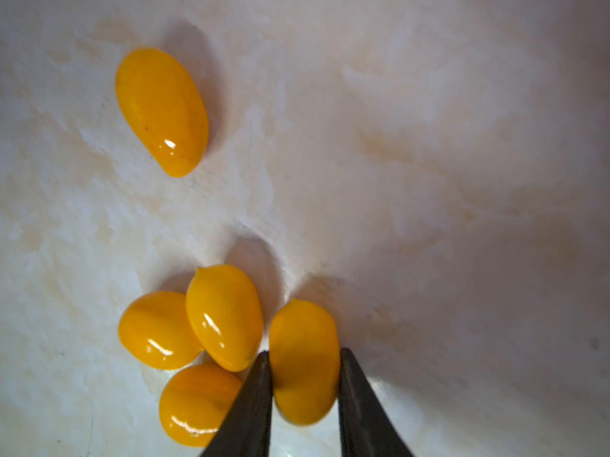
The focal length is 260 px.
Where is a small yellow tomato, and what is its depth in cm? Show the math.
Location: (160, 102)
Edges: (133, 130), (196, 89)
Apparent span = √((196 - 133)² + (130 - 89)²) = 75 px
True span ≈ 2.5 cm
Depth = focal length × true span / apparent span = 260 × 2.5 / 75 = 8.7 cm
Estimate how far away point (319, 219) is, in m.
0.09
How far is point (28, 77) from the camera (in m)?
0.12
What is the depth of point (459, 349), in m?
0.09
